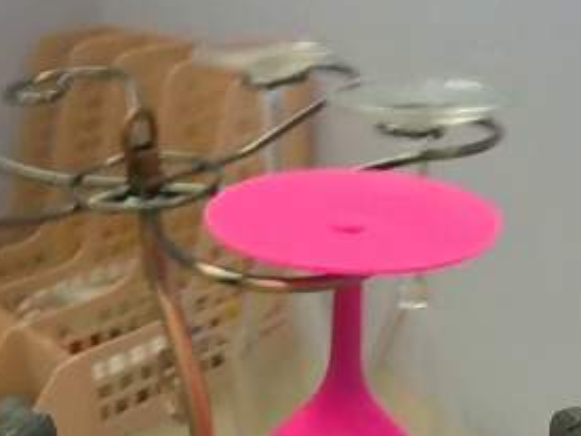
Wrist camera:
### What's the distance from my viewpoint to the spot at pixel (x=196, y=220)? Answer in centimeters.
80.4cm

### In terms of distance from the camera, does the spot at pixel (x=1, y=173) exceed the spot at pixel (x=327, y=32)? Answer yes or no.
Yes

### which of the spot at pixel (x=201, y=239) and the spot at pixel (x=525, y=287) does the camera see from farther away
The spot at pixel (x=201, y=239)

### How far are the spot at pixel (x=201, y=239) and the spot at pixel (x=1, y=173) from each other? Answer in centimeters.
25.9cm

